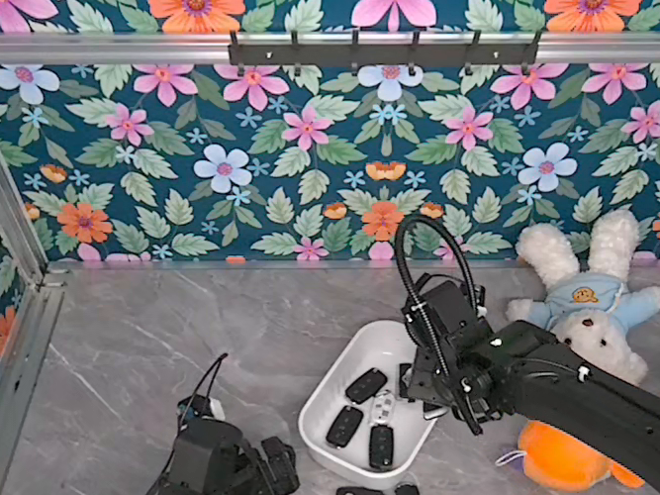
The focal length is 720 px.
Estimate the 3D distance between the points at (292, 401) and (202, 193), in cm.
36.8
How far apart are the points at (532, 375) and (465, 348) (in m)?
0.099
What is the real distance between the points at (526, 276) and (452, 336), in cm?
52.5
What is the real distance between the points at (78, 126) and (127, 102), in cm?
8.6
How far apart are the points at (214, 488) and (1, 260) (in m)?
0.693
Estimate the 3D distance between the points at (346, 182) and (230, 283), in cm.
25.7
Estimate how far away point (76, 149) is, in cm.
109.4
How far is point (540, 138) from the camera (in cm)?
107.8
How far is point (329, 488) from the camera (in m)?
0.970
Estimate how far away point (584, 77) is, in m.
1.006
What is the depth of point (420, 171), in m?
1.125
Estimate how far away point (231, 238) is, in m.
1.223
